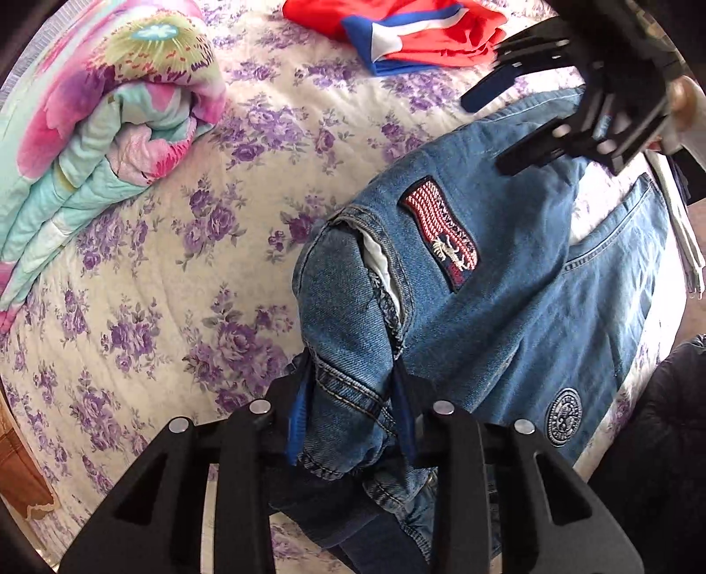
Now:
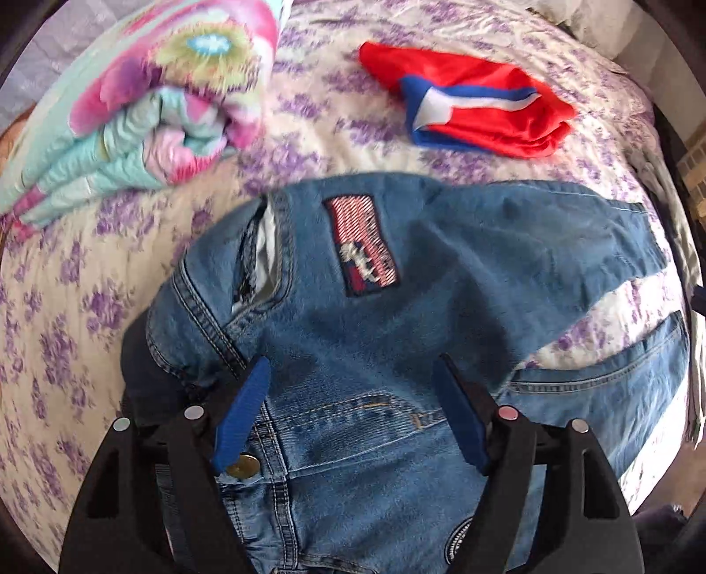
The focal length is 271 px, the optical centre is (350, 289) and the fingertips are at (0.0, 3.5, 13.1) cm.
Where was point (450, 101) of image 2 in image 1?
[394, 31]
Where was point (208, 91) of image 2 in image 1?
[171, 74]
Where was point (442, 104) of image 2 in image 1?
[391, 35]
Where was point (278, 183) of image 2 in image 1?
[266, 141]
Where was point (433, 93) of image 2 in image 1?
[378, 27]
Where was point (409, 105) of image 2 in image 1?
[359, 43]
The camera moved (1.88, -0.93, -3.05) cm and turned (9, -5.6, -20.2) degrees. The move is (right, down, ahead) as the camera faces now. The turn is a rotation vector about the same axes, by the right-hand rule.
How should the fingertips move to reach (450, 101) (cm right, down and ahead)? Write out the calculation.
In image 1: (394, 31)
Lens distortion: too large to triangulate
Estimated depth ≈ 21.0 cm
Right of the camera ≈ 10.1 cm
Down from the camera ≈ -18.9 cm
From the fingertips = (right, down, depth) − fingertips = (10.1, -18.9, 21.0) − (0.0, 3.5, 13.1) = (10.1, -22.4, 7.9) cm
Between the fingers? no
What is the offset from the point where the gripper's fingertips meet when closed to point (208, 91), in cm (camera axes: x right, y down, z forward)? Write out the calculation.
In image 1: (171, 74)
Lens distortion: too large to triangulate
Estimated depth ≈ 13.6 cm
Right of the camera ≈ -10.2 cm
Down from the camera ≈ -14.3 cm
From the fingertips = (right, down, depth) − fingertips = (-10.2, -14.3, 13.6) − (0.0, 3.5, 13.1) = (-10.2, -17.8, 0.5) cm
Between the fingers? no
